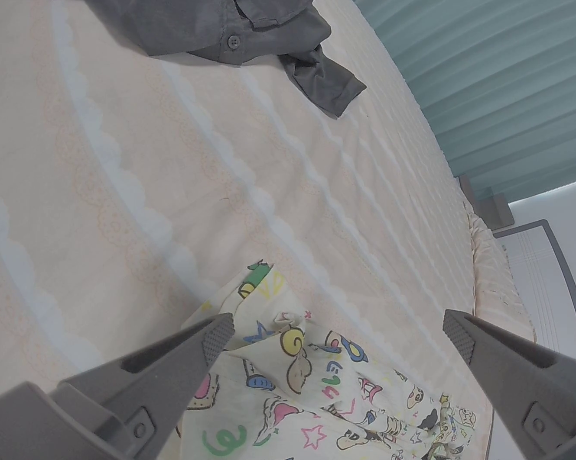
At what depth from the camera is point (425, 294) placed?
341mm

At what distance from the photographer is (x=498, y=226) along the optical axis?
104.4 centimetres

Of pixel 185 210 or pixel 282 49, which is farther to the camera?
pixel 282 49

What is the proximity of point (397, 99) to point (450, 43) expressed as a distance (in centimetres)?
81.0

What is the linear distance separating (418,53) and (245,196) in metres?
1.41

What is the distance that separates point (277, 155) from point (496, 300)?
856mm

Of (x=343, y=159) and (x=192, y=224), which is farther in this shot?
(x=343, y=159)

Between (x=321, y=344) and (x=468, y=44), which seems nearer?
(x=321, y=344)

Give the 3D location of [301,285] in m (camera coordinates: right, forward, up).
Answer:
(0.010, 0.187, -0.047)

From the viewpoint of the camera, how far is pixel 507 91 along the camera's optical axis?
727mm

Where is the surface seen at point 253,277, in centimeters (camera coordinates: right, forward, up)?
(-2.4, 16.0, -3.3)

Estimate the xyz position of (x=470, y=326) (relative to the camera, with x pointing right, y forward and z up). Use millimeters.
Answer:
(65, 63, -39)

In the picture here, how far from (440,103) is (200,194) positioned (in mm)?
1474

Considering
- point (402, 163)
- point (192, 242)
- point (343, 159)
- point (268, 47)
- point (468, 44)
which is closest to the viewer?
point (192, 242)

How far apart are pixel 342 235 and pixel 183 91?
202 millimetres

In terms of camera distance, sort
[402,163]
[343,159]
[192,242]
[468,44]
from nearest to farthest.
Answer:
[192,242], [343,159], [402,163], [468,44]

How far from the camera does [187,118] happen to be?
0.16 meters

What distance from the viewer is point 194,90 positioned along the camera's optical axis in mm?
165

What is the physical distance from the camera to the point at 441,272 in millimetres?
423

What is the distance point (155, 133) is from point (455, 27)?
4.888 ft

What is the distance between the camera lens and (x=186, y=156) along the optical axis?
15.3 cm

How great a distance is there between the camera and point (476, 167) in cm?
113.0

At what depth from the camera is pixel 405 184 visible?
400 millimetres
